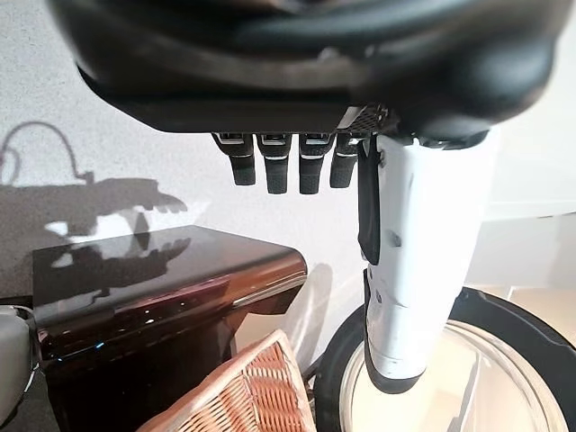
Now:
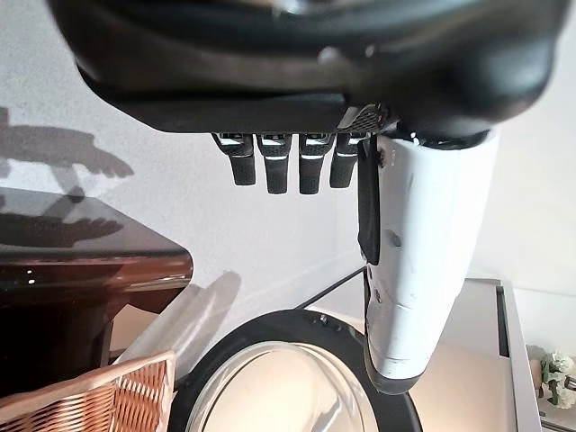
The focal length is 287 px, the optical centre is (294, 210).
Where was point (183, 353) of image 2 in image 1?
[299, 348]
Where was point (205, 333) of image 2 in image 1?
[314, 326]
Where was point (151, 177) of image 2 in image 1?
[230, 193]
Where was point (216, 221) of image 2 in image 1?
[295, 219]
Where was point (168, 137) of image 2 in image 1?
hidden
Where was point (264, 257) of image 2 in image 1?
[347, 243]
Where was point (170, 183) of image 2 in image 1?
[247, 194]
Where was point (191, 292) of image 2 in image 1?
hidden
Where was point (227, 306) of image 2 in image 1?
[326, 297]
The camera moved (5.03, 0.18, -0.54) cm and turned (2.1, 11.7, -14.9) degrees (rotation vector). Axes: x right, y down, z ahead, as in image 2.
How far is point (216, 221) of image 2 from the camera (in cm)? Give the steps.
Same point in image 1: (295, 219)
Lens distortion: small
Corrected for the turn = (295, 219) rotated by (-2.1, -11.7, 14.9) degrees = (232, 222)
Parallax in x = 232 - 216 = 16 px
Pixels from centre = 232 - 294 = -62 px
Depth = (focal length * move right - pixels from centre * move ahead) / parallax = (287 * 5.03 - (-62) * (-0.54)) / 16 = (1443.61 - 33.48) / 16 = 1410.13 / 16 = 88.1 cm
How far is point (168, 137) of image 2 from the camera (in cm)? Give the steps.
Same point in image 1: hidden, so can't triangulate
Estimated depth ≈ 72.6 cm
